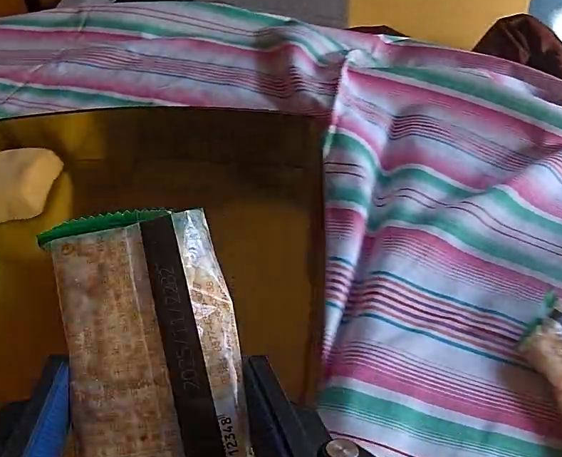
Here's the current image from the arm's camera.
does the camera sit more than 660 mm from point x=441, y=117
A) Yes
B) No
B
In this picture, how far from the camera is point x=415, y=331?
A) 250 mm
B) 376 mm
A
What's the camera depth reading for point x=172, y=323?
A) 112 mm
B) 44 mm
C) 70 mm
A
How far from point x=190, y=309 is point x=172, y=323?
6 mm
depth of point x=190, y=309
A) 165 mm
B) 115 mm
B
